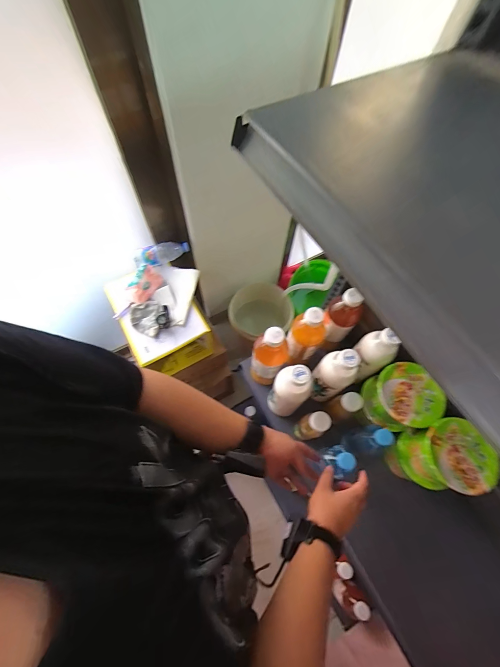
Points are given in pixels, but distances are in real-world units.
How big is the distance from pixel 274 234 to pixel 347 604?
1.412m

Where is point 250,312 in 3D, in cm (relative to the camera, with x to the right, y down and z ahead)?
(0.1, -11.9, 165.0)

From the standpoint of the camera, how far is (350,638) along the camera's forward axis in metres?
1.025

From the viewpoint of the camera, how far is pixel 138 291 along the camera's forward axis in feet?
3.358

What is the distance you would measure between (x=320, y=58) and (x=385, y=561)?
130.4cm

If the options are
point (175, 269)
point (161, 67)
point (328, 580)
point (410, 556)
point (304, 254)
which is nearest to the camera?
point (328, 580)

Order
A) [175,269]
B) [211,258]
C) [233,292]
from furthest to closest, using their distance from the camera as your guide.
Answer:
[233,292]
[211,258]
[175,269]

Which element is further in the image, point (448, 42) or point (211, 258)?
point (211, 258)

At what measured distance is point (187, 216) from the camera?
1.177 m

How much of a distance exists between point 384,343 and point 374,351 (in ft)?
0.106

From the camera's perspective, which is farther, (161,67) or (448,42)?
(161,67)

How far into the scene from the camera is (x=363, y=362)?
2.332 feet

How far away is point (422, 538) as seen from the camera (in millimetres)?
785

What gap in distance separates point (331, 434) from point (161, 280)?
2.529 feet

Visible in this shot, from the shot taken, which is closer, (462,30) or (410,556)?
(462,30)

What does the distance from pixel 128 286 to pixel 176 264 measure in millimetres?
216

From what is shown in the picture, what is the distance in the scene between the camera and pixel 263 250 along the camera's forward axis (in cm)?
140.6

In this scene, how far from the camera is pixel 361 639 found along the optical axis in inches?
39.24

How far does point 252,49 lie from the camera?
2.096ft

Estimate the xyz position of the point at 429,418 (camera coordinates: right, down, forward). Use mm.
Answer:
(364, 172, 601)

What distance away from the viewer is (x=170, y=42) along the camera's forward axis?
57.0 centimetres

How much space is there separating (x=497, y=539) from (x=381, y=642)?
22.12 inches

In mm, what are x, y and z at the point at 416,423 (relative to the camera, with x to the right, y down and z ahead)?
(335, 182, 595)
